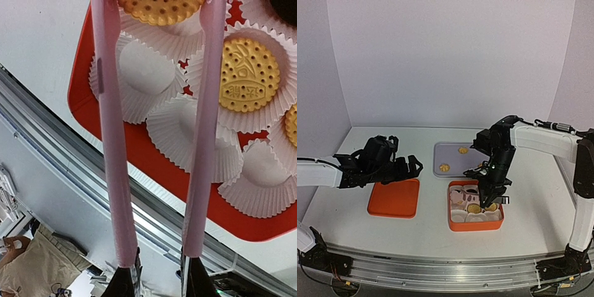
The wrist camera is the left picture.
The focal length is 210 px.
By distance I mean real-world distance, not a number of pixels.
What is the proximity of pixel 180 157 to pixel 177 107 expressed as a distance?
41 millimetres

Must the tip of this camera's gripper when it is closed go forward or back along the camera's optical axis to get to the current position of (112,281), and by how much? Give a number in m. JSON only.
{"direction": "back", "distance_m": 0.028}

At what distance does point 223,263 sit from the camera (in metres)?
0.27

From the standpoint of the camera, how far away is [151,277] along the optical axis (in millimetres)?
458

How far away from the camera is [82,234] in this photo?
1.560 ft

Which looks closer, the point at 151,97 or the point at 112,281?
the point at 112,281

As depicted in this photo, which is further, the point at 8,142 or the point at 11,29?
the point at 8,142

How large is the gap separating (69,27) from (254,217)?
0.24 meters

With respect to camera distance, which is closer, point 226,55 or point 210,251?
point 226,55

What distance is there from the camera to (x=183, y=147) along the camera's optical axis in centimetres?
17.0

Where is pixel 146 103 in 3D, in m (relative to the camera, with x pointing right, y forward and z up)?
(-0.002, 0.169, 0.037)

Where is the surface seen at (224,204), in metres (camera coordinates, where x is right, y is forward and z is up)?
(0.061, 0.161, -0.046)

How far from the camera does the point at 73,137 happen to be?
0.900 feet

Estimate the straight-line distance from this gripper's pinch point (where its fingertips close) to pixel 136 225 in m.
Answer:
0.23

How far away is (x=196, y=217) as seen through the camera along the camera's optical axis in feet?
0.27

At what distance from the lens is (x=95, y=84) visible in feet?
0.53

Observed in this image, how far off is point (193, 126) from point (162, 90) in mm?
39

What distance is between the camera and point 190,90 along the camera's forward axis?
132mm

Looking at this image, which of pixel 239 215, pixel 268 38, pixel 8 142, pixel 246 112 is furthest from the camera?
pixel 8 142

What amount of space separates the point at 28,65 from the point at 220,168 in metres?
0.26

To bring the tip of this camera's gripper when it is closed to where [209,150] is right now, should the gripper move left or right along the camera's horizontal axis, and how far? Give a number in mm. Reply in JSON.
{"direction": "right", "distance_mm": 19}

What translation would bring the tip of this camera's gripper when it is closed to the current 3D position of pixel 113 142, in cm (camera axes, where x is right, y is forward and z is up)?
(-1.8, -1.3, 5.4)

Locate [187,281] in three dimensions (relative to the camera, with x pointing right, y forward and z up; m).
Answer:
(0.014, 0.069, -0.051)

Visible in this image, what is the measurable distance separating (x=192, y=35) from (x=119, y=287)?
0.13m

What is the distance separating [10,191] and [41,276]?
0.45m

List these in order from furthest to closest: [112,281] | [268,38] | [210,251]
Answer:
[210,251], [268,38], [112,281]

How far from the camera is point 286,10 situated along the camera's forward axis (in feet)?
0.27
